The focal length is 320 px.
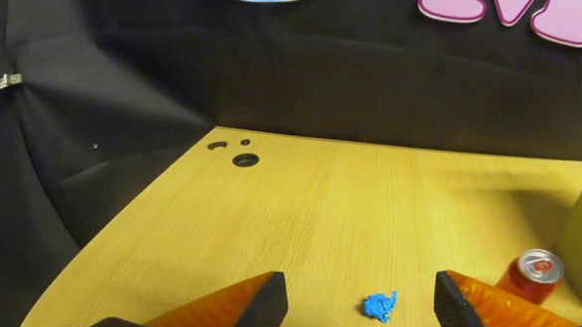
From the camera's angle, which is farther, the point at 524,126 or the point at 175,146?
the point at 175,146

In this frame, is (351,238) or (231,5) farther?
(231,5)

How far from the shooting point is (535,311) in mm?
85

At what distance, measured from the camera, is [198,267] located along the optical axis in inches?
15.37

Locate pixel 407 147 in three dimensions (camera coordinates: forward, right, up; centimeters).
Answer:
(63.8, 24.7, 3.8)

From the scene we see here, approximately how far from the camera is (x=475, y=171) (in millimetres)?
560

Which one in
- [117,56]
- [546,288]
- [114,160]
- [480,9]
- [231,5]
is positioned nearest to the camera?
[546,288]

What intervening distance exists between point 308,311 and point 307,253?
101 millimetres

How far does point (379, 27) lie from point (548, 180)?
0.50m

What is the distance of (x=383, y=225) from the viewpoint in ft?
1.49

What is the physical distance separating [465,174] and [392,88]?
244 mm

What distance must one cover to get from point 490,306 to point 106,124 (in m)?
0.77

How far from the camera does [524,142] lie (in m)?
0.53

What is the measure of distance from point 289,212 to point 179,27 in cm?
43.1

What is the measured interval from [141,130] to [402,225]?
0.60 m

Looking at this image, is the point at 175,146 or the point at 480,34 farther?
the point at 175,146

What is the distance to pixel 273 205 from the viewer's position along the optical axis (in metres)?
0.50

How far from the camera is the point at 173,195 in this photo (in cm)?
52.7

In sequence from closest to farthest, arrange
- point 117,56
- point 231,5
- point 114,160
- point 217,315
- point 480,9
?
point 217,315, point 480,9, point 231,5, point 117,56, point 114,160

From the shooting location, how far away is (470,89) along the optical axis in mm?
499

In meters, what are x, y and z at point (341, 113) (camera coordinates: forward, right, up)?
(0.607, 0.098, 0.111)

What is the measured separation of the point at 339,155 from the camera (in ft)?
2.10

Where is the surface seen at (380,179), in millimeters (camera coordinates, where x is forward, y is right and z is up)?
(560, 161, -35)
